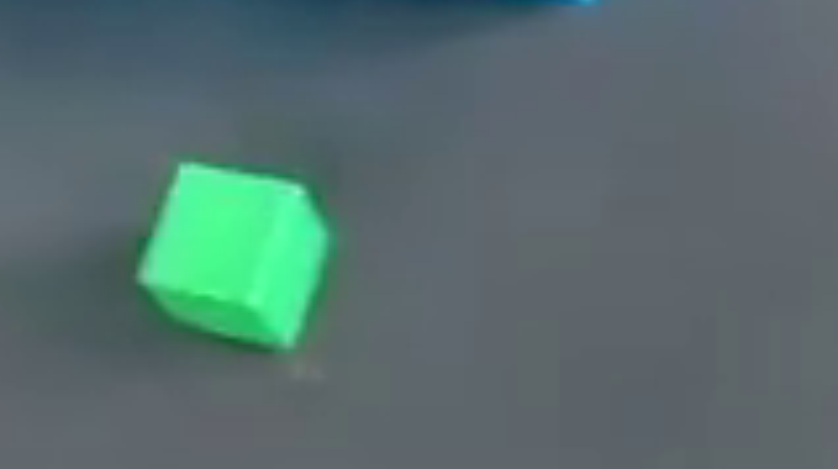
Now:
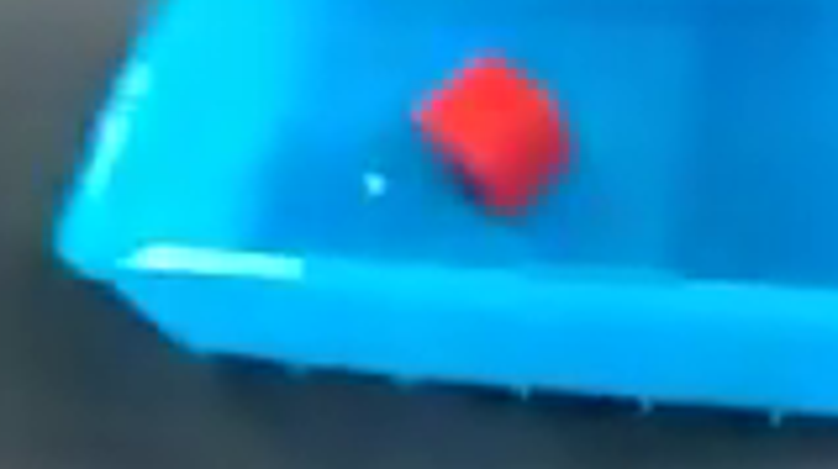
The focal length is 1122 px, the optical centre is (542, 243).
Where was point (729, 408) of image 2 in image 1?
out of view
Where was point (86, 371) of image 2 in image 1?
out of view
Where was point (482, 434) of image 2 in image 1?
out of view
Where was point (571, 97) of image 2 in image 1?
out of view
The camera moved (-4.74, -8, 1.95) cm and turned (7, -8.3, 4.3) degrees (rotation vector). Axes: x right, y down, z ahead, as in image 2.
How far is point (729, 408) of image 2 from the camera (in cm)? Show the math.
Same point in image 1: out of view, so can't triangulate
Estimated depth: about 28.6 cm
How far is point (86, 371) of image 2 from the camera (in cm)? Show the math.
Same point in image 1: out of view, so can't triangulate
Estimated depth: about 33.7 cm
